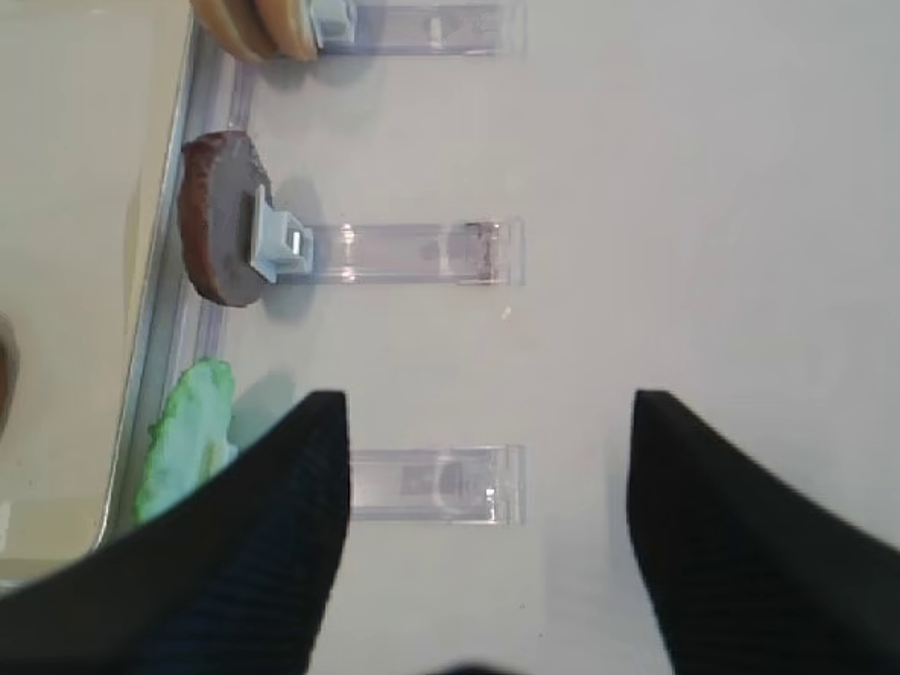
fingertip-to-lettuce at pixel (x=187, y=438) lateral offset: left 0.127 m
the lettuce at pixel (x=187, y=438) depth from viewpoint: 0.317 m
